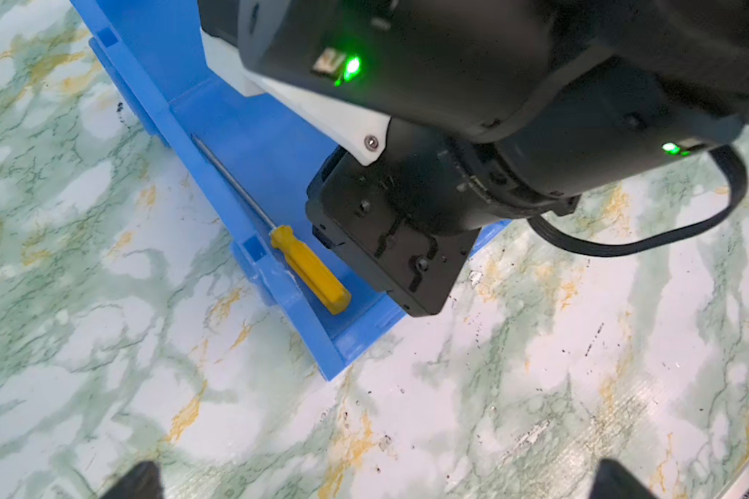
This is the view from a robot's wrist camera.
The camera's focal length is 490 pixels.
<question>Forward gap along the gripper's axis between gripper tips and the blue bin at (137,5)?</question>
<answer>Estimated 24.5 centimetres.</answer>
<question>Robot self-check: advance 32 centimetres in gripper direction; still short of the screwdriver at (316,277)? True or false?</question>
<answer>False.</answer>
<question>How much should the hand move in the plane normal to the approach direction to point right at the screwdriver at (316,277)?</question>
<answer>The gripper should go 3.2 centimetres to the left and 9.8 centimetres down.</answer>
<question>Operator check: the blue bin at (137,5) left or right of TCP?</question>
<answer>Left, no doubt.</answer>
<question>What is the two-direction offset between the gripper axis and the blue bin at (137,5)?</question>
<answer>The in-plane displacement from the gripper axis to the blue bin at (137,5) amounts to 13.3 centimetres to the left and 5.8 centimetres up.</answer>
